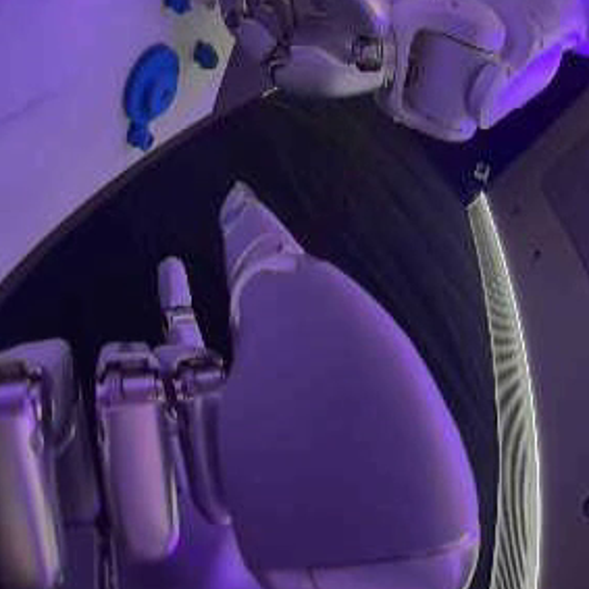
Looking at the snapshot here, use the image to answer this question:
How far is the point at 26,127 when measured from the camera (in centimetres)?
10.5

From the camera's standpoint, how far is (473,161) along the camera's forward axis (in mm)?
2271

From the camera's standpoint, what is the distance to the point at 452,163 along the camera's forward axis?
92.29 inches

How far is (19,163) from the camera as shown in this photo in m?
0.113

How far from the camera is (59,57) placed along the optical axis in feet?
0.328

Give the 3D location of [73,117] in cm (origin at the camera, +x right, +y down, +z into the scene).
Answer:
(-14.9, -10.3, 14.1)

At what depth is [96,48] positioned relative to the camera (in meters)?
0.125

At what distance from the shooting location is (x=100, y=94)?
6.08 inches

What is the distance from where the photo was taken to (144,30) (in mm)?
155

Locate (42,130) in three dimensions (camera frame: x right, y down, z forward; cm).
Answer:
(-15.5, -8.8, 11.9)

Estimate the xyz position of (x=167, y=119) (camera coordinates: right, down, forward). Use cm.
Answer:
(-13.5, -15.8, 26.8)

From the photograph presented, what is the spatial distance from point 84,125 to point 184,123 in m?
0.167

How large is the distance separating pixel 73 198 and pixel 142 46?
0.119 metres

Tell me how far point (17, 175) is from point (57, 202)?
0.058 metres

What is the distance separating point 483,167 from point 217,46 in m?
2.813

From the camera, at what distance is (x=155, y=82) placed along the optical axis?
18.7 cm
